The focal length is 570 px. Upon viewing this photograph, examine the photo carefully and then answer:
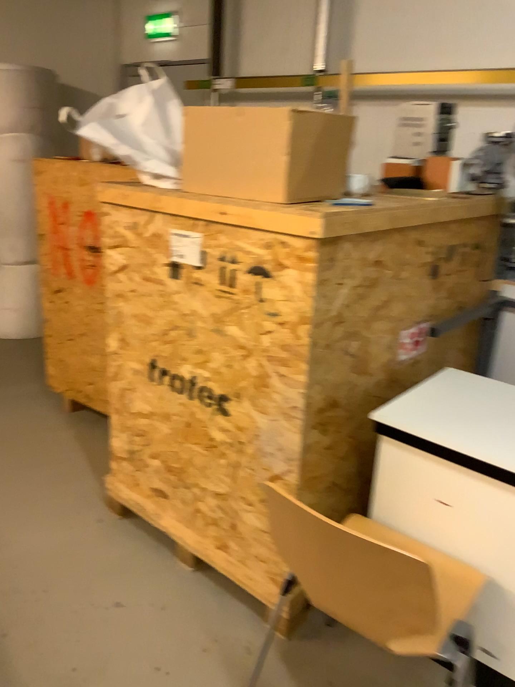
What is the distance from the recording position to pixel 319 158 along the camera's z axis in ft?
5.76

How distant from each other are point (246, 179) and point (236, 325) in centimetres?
43

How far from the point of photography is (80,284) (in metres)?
2.93

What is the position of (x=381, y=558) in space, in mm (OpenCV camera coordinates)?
(250, 446, 1146)

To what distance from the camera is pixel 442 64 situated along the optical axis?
10.6ft

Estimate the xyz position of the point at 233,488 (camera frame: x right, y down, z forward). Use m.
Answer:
(-0.08, 0.51, 1.90)

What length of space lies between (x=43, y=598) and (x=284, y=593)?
2.79 feet

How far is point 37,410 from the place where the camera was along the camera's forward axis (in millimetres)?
3256

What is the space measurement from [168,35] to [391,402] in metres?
3.85

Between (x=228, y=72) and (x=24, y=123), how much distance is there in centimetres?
153

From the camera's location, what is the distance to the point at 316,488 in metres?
1.93

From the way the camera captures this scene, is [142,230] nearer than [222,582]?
Yes

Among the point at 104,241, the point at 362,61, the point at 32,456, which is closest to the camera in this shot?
the point at 104,241

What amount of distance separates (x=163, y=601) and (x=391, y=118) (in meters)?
2.92

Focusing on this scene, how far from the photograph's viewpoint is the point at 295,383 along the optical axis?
165 centimetres

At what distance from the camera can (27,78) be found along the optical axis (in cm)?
425

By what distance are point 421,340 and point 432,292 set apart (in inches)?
7.8

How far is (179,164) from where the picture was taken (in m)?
1.82

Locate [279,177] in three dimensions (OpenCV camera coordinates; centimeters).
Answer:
(6, -45, 163)

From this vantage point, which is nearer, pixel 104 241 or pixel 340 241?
pixel 340 241

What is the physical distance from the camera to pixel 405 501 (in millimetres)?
1770

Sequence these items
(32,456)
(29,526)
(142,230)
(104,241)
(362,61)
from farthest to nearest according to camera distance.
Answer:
(362,61) > (32,456) > (29,526) > (104,241) > (142,230)

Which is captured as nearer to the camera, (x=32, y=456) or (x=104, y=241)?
(x=104, y=241)
